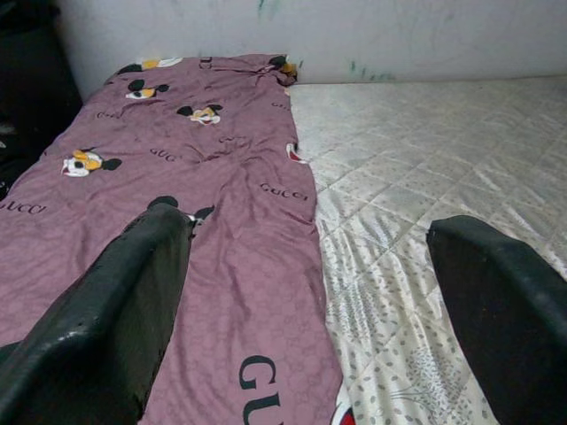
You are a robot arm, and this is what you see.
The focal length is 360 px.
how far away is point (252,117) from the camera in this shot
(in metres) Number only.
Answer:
1.012
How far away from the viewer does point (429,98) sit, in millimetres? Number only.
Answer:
1186
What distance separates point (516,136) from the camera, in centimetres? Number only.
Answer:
95.7
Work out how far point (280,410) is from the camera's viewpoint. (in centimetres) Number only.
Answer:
38.4
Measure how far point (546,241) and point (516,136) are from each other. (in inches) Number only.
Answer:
17.3
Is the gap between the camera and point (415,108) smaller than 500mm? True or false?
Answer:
false
